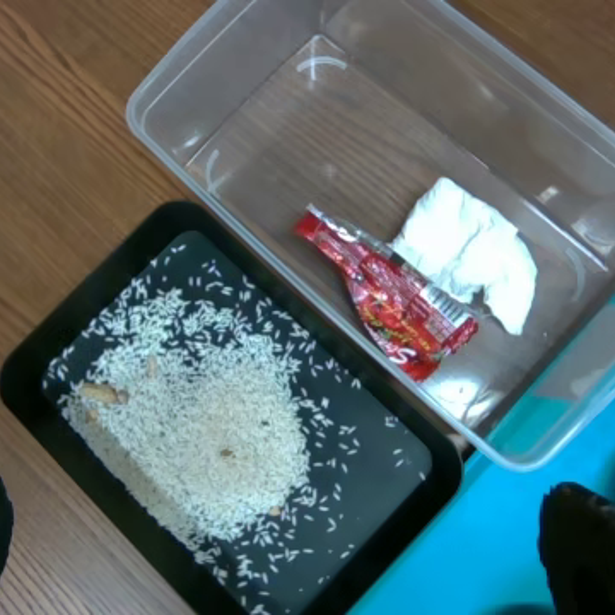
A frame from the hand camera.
In this image, the depth of the napkin at (x=468, y=257) is roughly 0.368 meters.
The gap between the jaw tips and the black tray at (x=57, y=349) is about 0.354 meters.
To reach the napkin at (x=468, y=257), the hand has to go right.
